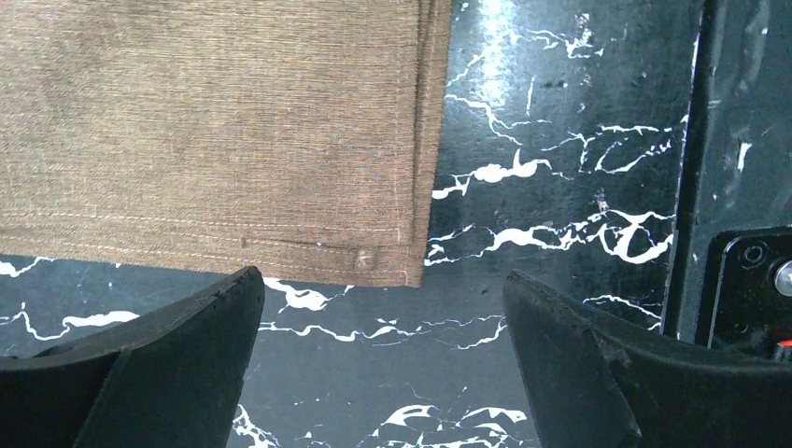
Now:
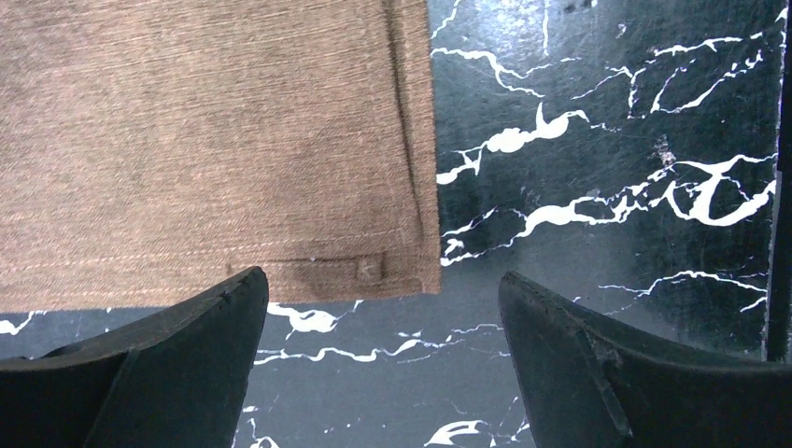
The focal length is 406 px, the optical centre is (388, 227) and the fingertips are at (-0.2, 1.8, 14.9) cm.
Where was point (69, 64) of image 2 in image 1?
[146, 48]
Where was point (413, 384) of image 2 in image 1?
[381, 366]
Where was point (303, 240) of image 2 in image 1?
[314, 226]
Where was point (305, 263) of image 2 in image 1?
[312, 247]
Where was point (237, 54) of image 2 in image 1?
[293, 68]
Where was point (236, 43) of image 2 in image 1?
[295, 59]
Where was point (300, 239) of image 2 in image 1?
[312, 225]
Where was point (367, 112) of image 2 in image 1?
[390, 132]
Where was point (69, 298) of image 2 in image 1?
[83, 248]
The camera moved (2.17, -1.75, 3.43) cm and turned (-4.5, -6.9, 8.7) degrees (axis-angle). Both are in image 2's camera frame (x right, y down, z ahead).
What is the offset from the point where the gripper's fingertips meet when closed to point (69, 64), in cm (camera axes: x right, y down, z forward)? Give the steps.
Match in image 1: (146, 48)
Lens distortion: small
Corrected for the turn = (146, 48) rotated by (4.5, 6.9, -8.7) degrees = (176, 56)
Disparity in x = 176 − 69 = 107 px
Pixels from centre = 176 − 388 = -212 px
Depth = (focal length × move right − pixels from centre × move ahead) ÷ disparity = (406 × 2.17 − (-212) × 3.43) ÷ 107 = (881.02 − (-727.16)) ÷ 107 = 1608.18 ÷ 107 = 15.0 cm
Right of the camera ≈ -12.0 cm
Down from the camera ≈ -6.1 cm
From the fingertips = (right, down, depth) − fingertips = (-12.0, -6.1, 15.0) − (-0.2, 1.8, 14.9) = (-11.8, -7.9, 0.1) cm
Between the fingers? no
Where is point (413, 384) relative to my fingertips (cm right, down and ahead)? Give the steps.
Match in image 1: (381, 366)
Lens distortion: small
Corrected for the turn = (381, 366) rotated by (4.5, 6.9, -8.7) degrees = (448, 328)
Disparity in y = 328 − 384 = -56 px
Pixels from centre = 328 − 227 = 101 px
Depth = (focal length × move down − pixels from centre × move ahead) ÷ disparity = (406 × (-1.75) − 101 × 3.43) ÷ (-56) = (-710.5 − 346.43) ÷ (-56) = -1056.93 ÷ (-56) = 18.9 cm
Right of the camera = (x − centre x) × depth ÷ focal length = (413 − 388) × 18.9 ÷ 406 = 1.2 cm
Down from the camera = (y − centre y) × depth ÷ focal length = (384 − 227) × 18.9 ÷ 406 = 7.3 cm
From the fingertips = (right, down, depth) − fingertips = (1.2, 7.3, 18.9) − (-0.2, 1.8, 14.9) = (1.4, 5.5, 4.0) cm
Between the fingers? no
